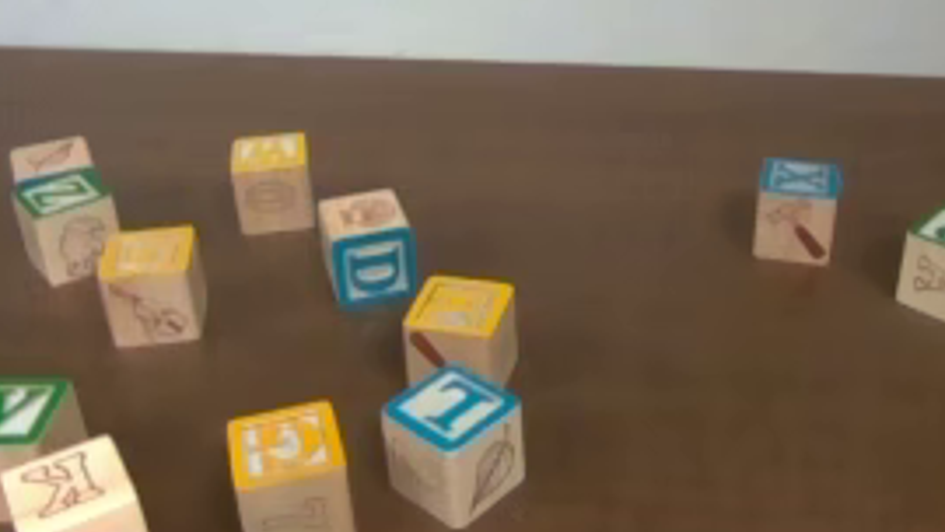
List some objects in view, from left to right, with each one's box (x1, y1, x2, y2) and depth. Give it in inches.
wooden alphabet block: [14, 168, 119, 287], 17.4 in
wooden alphabet block: [98, 228, 206, 346], 15.9 in
wooden alphabet block: [231, 133, 315, 234], 18.5 in
wooden alphabet block: [318, 189, 420, 308], 16.8 in
wooden alphabet block: [382, 368, 525, 528], 12.5 in
wooden alphabet block: [402, 276, 518, 385], 14.5 in
wooden alphabet block: [752, 158, 844, 266], 17.6 in

